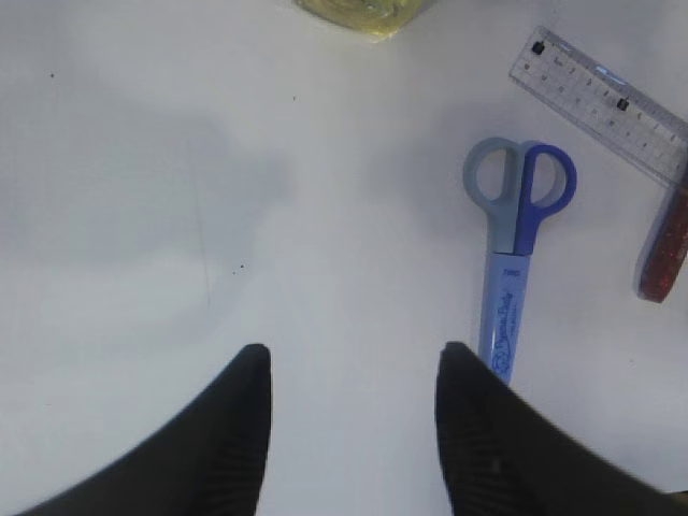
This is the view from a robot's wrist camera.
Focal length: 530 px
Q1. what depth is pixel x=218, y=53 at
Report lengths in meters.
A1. about 0.236 meters

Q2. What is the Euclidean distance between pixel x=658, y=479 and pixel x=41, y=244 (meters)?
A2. about 0.329 meters

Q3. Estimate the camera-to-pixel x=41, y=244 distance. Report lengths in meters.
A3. about 0.231 meters

